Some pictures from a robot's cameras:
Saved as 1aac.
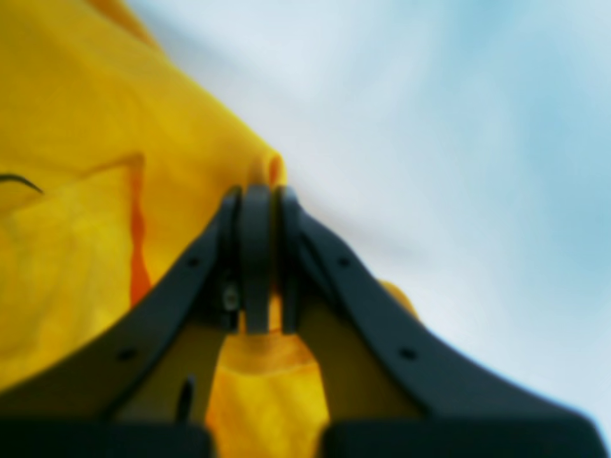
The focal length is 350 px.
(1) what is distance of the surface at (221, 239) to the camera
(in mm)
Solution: 91 millimeters
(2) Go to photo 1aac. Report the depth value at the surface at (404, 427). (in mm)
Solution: 41 millimeters
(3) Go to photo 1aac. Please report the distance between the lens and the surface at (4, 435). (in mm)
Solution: 36 millimeters
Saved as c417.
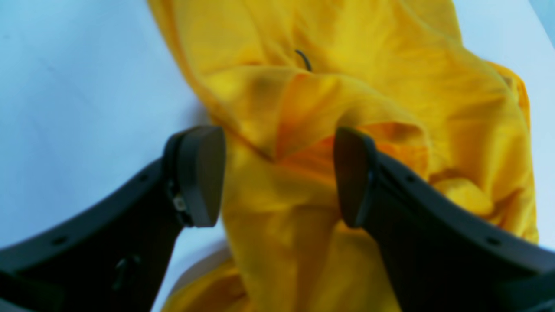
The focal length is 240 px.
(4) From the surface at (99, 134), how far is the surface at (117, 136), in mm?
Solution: 11 millimeters
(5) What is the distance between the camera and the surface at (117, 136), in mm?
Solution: 160 millimeters
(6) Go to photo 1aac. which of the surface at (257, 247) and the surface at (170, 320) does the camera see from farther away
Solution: the surface at (257, 247)
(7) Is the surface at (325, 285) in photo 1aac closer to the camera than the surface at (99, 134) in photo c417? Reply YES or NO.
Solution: YES
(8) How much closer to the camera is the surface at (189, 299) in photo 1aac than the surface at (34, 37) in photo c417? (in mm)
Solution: 79 millimeters
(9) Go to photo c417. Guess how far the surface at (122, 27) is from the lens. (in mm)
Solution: 162 millimeters
